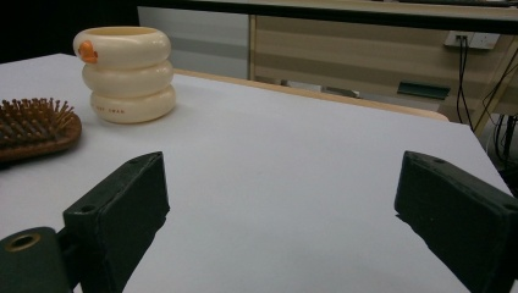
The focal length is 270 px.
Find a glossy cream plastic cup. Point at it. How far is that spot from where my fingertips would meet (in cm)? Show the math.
Where the fingertips would meet: at (279, 161), depth ≈ 11.2 cm
Glossy cream plastic cup: at (125, 73), depth ≈ 28.6 cm
Ahead = object depth - fingertip depth = 28.6 - 11.2 = 17.4 cm
Right of the fingertips ≈ -15.3 cm
Down from the fingertips ≈ -8.5 cm
Straight-line distance = √(ahead² + right² + down²) = √(17.4² + (-15.3)² + (-8.5)²) = 24.7 cm
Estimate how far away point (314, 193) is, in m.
0.222
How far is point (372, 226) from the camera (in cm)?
19.2
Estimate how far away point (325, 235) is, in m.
0.184
